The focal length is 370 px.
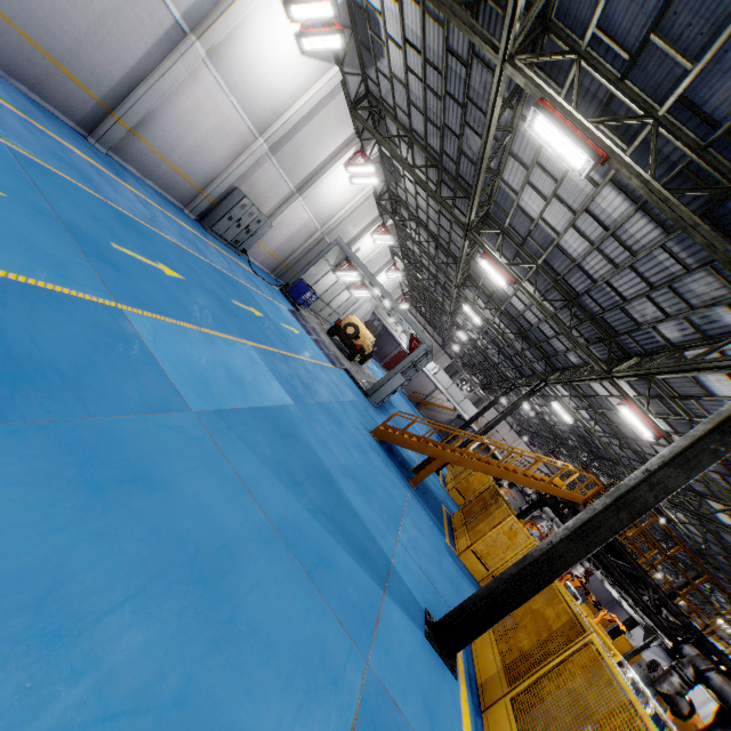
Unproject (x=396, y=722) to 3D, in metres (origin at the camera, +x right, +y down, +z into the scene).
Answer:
(0.36, 4.13, 4.23)

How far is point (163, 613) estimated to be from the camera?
2.92 metres

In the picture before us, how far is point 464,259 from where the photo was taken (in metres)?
18.2

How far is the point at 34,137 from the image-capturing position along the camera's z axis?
7.41 m

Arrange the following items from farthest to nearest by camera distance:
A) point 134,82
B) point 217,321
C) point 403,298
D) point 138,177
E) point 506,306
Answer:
1. point 403,298
2. point 506,306
3. point 138,177
4. point 134,82
5. point 217,321

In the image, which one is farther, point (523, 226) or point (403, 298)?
point (403, 298)

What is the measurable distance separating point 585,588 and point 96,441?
1685 cm

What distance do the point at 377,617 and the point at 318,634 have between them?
161cm

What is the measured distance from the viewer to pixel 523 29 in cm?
679

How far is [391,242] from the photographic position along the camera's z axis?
27.5 metres

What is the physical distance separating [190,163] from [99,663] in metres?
14.8

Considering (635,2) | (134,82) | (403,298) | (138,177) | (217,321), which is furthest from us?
(403,298)

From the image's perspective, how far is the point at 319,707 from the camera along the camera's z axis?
3.50 m

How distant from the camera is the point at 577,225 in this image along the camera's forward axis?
1070 centimetres

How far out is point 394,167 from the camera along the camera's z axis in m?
19.9

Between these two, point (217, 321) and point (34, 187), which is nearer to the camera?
point (34, 187)

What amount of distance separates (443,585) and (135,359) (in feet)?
27.3

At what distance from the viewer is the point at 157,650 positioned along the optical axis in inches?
106

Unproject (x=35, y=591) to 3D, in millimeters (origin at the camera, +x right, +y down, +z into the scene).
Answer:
(-2124, 1454, 2355)

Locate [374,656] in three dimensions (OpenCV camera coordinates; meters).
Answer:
(0.11, 3.77, 4.73)

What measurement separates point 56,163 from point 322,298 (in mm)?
18077

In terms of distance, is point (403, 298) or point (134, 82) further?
point (403, 298)

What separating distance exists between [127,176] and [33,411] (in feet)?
35.8
